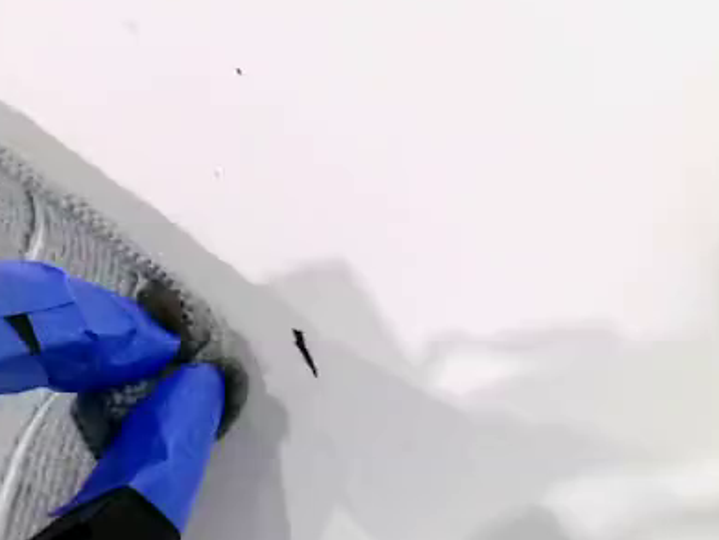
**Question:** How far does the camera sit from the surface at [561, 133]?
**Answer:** 129 mm

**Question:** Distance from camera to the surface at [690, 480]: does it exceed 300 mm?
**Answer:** no

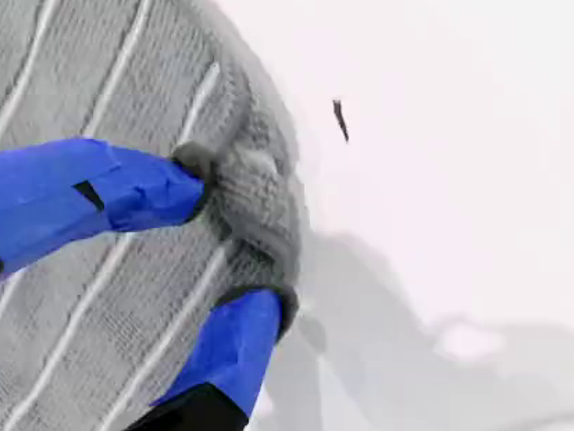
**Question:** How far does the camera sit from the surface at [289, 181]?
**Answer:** 150 mm

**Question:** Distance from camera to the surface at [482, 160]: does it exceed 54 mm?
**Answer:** yes

